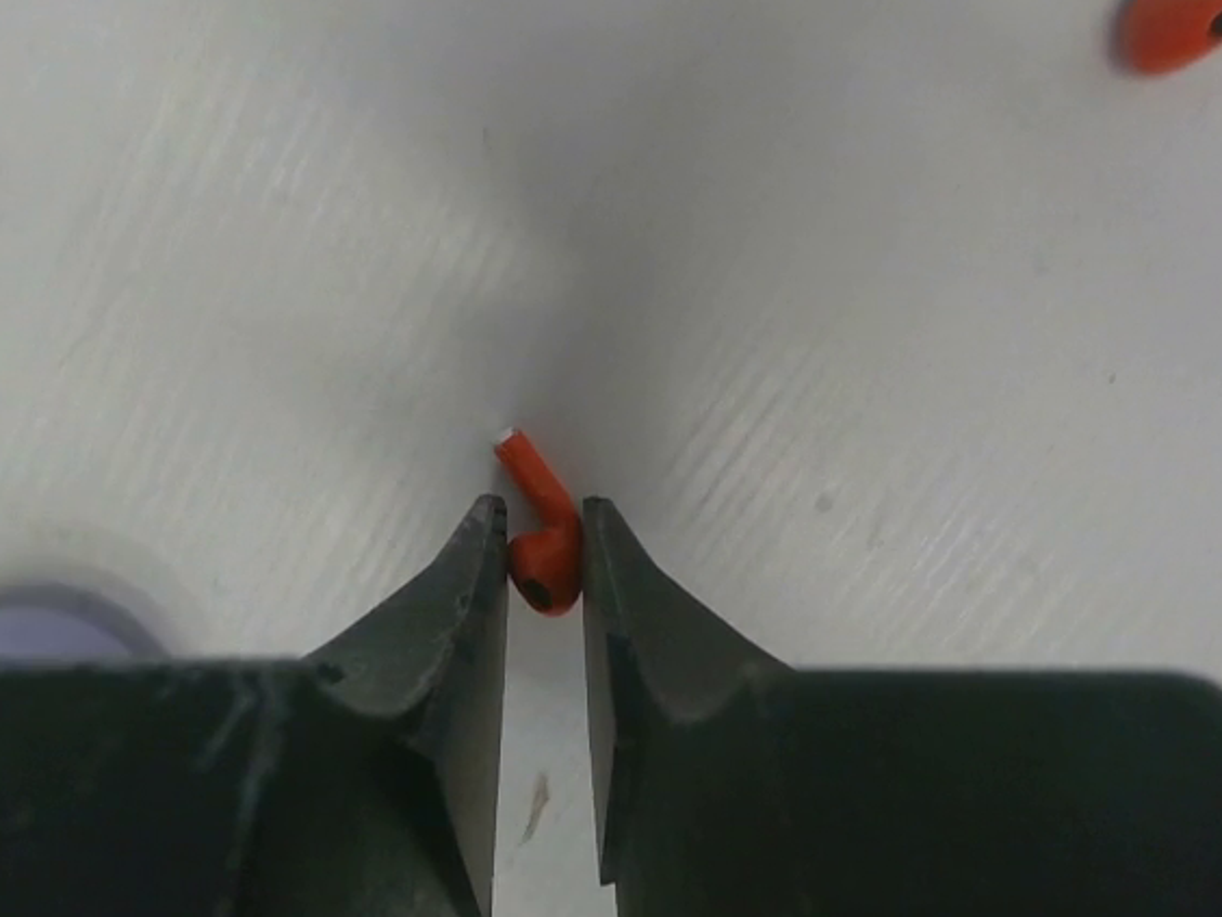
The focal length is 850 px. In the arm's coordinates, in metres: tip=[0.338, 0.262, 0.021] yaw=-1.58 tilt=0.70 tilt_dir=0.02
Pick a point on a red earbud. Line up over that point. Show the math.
Red earbud: at (551, 545)
Going straight down, the gripper lands at: (547, 515)
Gap right in the image ≈ 0.000 m
Gap up in the image ≈ -0.004 m
Image right, in the arm's axes = (cos(yaw), sin(yaw)) = (cos(-1.58), sin(-1.58)) = (-0.009, -1.000)
Image up, in the arm's axes = (-sin(yaw), cos(yaw)) = (1.000, -0.009)
Move = gap right × image right + gap up × image up = 0.000 × (-0.009, -1.000) + (-0.004) × (1.000, -0.009) = (-0.004, 0.000) m
Target = tip + move = (0.338, 0.262) + (-0.004, 0.000) = (0.334, 0.262) m
Length of the move = √((-0.004)² + 0.000²) = 0.004 m
Lined up already (within 0.02 m)? 0.004 < 0.02, so yes
